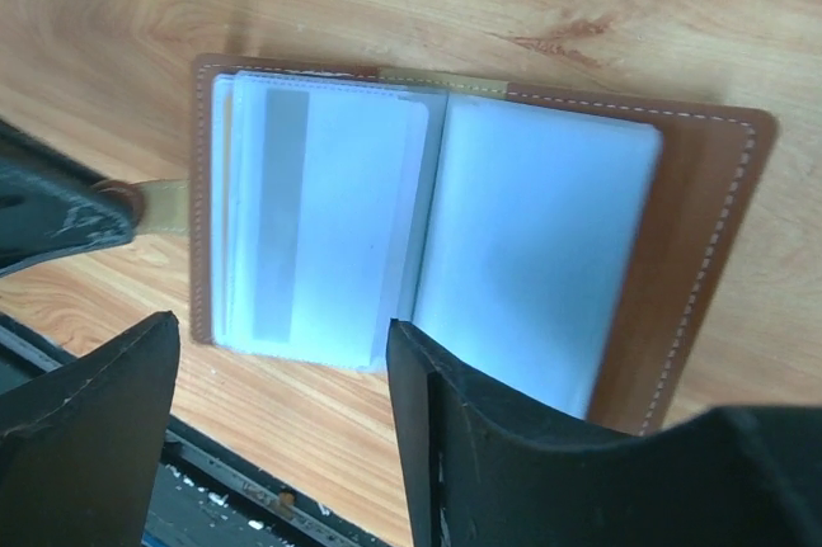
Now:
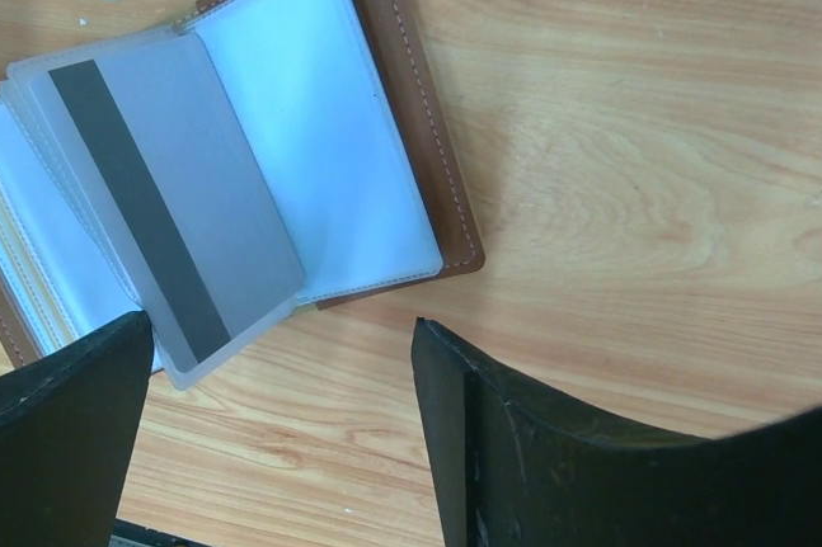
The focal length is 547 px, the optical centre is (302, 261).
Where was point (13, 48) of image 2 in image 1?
out of view
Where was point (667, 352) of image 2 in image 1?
out of view
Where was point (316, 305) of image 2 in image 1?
moved
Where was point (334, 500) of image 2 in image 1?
hidden
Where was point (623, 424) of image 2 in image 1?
on the gripper
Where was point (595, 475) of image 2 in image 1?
on the gripper
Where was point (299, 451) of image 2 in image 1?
hidden
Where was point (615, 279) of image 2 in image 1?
out of view
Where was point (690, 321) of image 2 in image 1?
out of view
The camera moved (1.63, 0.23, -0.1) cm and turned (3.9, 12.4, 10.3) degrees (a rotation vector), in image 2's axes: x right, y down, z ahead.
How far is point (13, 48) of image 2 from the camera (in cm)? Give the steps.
In image 1: out of view, so can't triangulate
Estimated depth: about 18.0 cm
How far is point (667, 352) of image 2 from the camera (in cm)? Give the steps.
In image 1: out of view, so can't triangulate
Estimated depth: about 16.9 cm
